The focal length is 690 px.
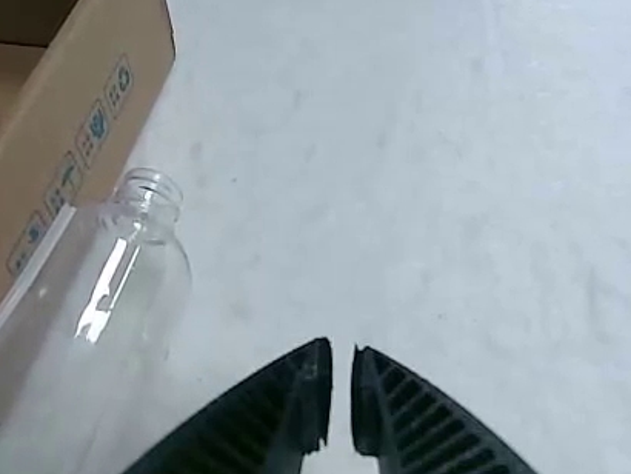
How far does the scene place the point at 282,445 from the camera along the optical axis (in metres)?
0.111

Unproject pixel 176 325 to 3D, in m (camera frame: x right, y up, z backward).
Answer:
(-0.039, -0.025, -0.197)

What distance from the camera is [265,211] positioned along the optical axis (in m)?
0.218

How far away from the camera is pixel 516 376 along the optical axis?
0.180 metres

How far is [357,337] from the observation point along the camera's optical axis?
19.1cm

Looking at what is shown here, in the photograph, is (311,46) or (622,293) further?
(311,46)

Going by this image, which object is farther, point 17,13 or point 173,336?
point 17,13

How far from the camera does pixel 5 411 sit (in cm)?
18.1

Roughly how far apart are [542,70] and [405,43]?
52mm

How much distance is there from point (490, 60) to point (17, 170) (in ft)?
0.553

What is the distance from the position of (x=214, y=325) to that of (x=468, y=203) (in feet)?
0.285

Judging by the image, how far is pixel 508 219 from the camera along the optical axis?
214 mm

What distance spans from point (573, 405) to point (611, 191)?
80 millimetres

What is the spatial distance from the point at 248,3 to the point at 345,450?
0.617 ft

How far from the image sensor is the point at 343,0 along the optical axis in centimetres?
28.5

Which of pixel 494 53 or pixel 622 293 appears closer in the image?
pixel 622 293

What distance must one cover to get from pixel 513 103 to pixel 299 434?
0.551 ft

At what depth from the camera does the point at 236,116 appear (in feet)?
0.806

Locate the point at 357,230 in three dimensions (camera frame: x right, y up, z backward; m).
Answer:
(0.013, 0.002, -0.214)

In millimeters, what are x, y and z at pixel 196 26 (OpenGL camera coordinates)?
(-45, 80, -280)

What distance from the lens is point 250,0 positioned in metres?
0.287
